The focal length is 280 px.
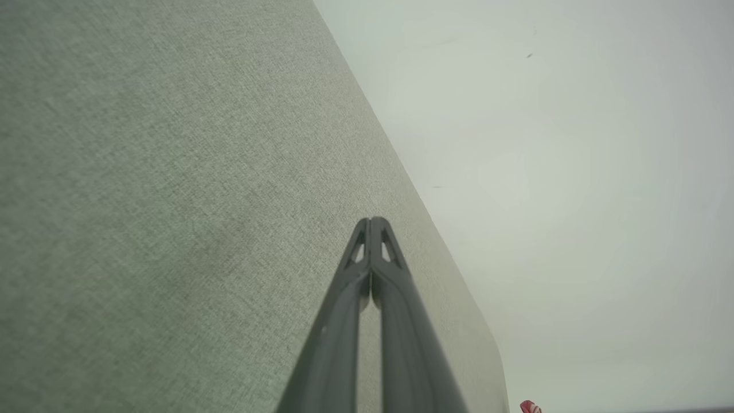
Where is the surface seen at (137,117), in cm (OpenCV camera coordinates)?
(-11.7, -5.1, 13.5)

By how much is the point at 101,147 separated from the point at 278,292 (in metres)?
0.12

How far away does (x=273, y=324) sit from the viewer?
0.17 meters

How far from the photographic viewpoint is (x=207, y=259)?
0.15m

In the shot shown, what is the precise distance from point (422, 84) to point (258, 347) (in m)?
0.54

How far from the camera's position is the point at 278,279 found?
17.9 cm

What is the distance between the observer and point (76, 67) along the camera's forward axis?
117 millimetres

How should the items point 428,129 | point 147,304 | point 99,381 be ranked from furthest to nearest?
point 428,129 → point 147,304 → point 99,381

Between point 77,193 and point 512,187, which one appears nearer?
point 77,193

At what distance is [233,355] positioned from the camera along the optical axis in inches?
5.61

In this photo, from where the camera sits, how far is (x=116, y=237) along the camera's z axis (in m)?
0.11

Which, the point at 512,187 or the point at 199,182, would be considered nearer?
the point at 199,182

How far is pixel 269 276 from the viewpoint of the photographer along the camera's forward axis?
175 millimetres

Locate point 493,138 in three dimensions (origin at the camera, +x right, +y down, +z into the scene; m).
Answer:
(0.263, -0.171, 0.588)

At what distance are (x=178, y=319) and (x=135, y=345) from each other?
1.9 centimetres

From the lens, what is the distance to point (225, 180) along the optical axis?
16.8 centimetres

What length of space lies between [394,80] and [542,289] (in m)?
0.65

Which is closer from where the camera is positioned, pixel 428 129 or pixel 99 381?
pixel 99 381

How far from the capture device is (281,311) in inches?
6.91

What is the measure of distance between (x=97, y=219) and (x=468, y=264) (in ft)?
2.51

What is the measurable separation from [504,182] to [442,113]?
0.715ft

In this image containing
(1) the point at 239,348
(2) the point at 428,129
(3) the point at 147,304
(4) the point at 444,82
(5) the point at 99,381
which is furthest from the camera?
(2) the point at 428,129

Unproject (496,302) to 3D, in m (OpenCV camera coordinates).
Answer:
(0.364, 0.237, 0.791)
